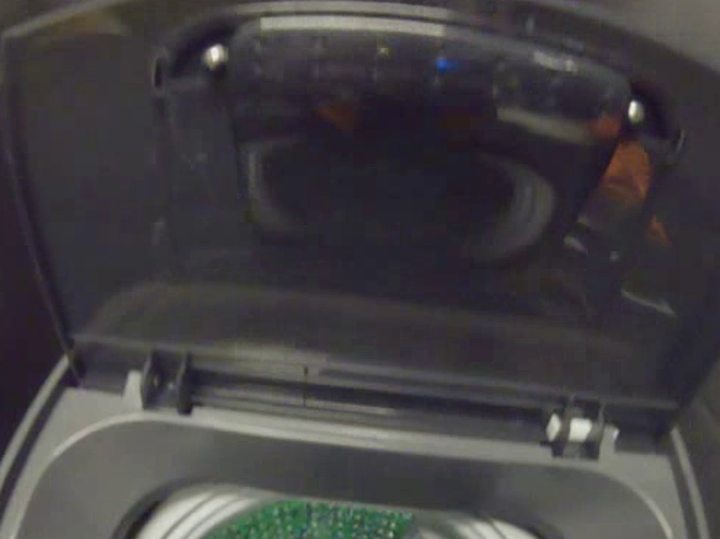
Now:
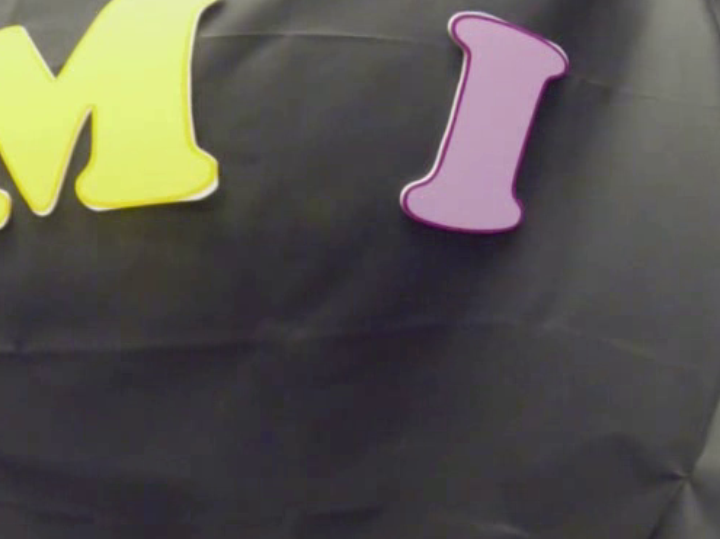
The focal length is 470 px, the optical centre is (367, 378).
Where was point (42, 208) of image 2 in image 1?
out of view
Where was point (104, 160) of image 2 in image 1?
out of view
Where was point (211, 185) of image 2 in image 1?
out of view
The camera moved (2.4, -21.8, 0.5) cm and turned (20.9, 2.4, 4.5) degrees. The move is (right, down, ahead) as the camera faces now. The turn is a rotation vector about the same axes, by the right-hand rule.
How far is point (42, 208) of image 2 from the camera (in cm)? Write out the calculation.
Match in image 1: out of view, so can't triangulate
Depth by eye ≈ 37.0 cm
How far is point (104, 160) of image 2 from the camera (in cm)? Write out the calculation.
Match in image 1: out of view, so can't triangulate
Depth by eye ≈ 35.3 cm
